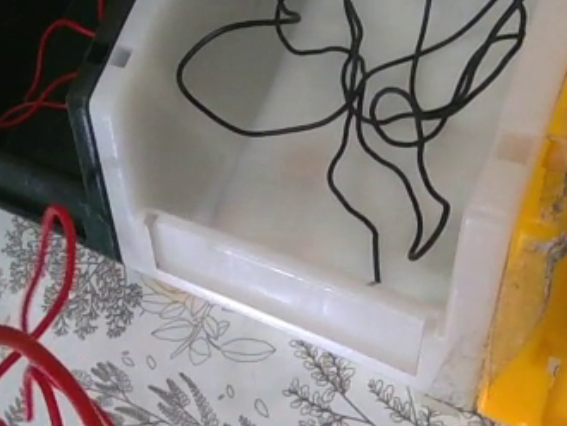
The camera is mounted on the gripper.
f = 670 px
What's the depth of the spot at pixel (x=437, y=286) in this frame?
21.9 cm
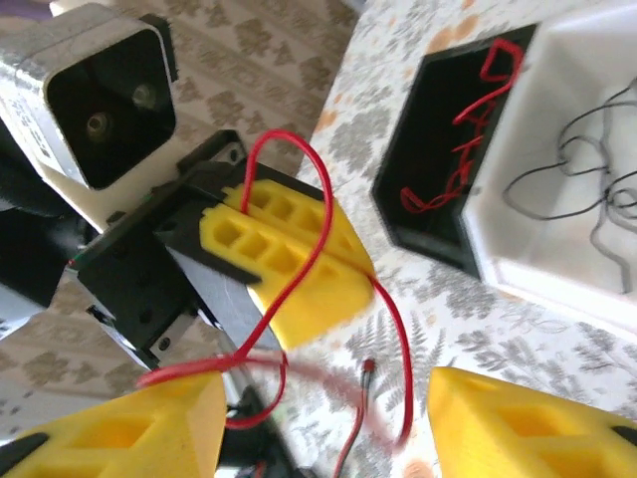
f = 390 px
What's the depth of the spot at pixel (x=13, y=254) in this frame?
20.1 cm
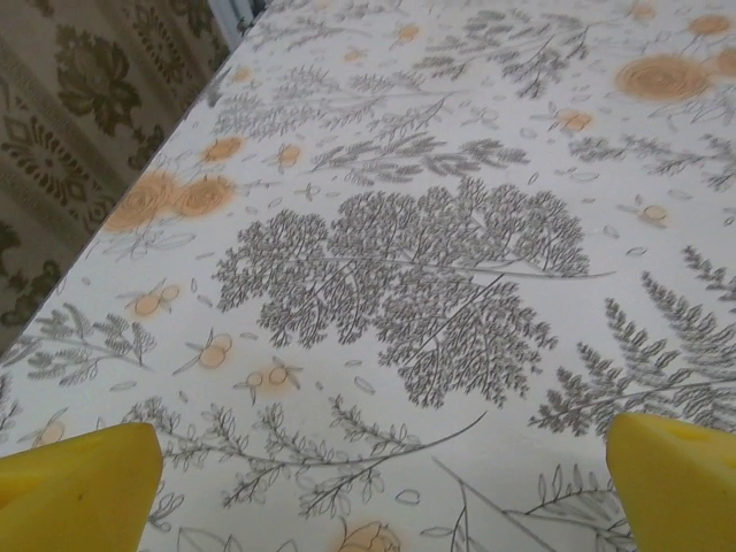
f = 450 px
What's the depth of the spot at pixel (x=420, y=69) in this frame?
26.9 cm
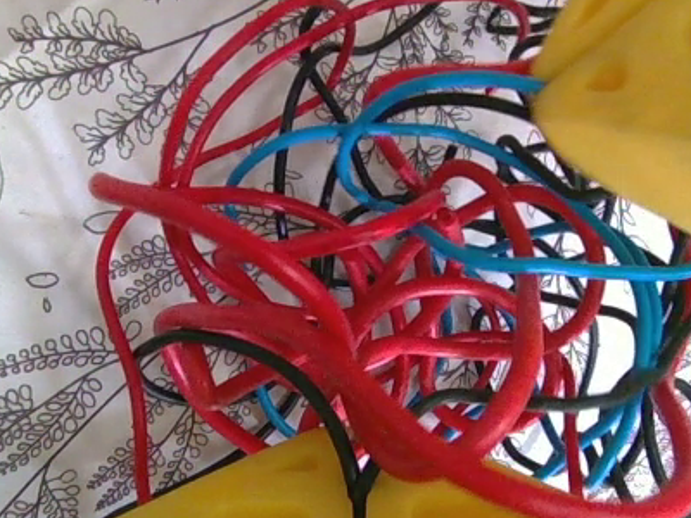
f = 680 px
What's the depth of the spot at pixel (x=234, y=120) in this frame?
11.6 cm
